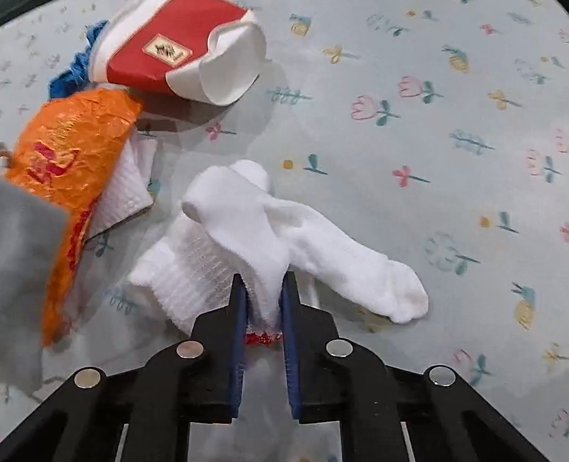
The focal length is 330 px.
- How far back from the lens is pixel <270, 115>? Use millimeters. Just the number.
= 166
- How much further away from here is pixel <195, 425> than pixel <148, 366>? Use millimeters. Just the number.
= 62
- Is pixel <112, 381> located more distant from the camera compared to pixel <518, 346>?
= no
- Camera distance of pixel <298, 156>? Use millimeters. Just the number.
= 158
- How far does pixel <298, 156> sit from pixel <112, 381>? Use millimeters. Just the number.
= 125
